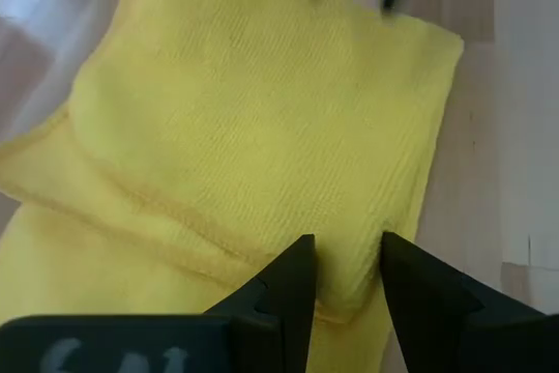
### How big is the gap between the gripper tips and the yellow towel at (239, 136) (millimetres)? Number only.
63

